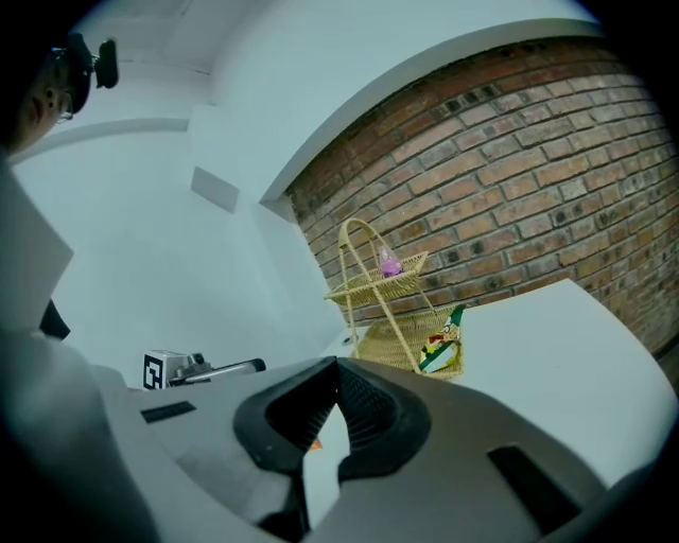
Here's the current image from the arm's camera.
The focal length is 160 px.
Going by depth from the camera, is pixel column 251, row 259 the nearer one relative to pixel column 224, row 373? Write 1 for yes and 0 for no.
0

Is pixel column 445, row 213 further away from the camera than pixel column 219, row 164? Write 1 for yes and 0 for no.
0

How far back is pixel column 279, row 280 relative to pixel column 448, row 261, as seen by the camera? Use a full sentence.
Taking pixel column 448, row 261 as the reference, pixel column 279, row 280 is farther away by 152 mm.

Estimate the camera's range to pixel column 455, row 272. Use a full sentence.
Along the camera's viewing axis, pixel column 455, row 272 is 434 mm out.

